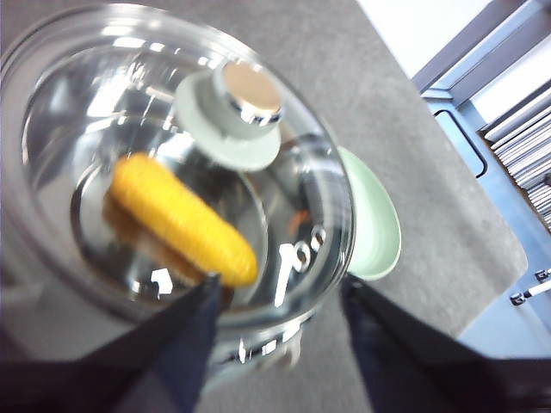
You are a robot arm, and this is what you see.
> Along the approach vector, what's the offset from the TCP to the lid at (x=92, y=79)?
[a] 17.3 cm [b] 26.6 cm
[a]
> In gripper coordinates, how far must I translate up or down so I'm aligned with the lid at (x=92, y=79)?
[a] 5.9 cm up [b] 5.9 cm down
[a]
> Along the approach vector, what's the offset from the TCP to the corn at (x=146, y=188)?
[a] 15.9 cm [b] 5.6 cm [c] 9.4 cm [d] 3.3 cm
[a]
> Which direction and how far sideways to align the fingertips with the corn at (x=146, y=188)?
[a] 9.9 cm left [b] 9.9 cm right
[a]
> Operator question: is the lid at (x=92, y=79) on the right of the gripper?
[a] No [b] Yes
[a]
